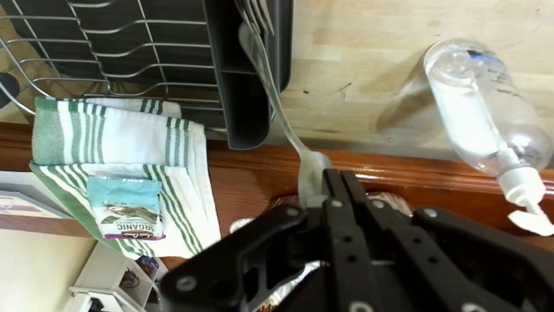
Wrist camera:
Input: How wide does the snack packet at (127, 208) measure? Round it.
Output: The breadth of the snack packet at (127, 208) is about 9 cm.
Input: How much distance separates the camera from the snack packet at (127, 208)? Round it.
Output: In this image, the depth of the snack packet at (127, 208) is roughly 43 cm.
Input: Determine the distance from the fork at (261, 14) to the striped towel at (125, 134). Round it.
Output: The vector from the fork at (261, 14) to the striped towel at (125, 134) has a length of 26 cm.
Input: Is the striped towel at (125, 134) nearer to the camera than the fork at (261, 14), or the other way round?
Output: Of the fork at (261, 14) and the striped towel at (125, 134), nearest the camera position is the fork.
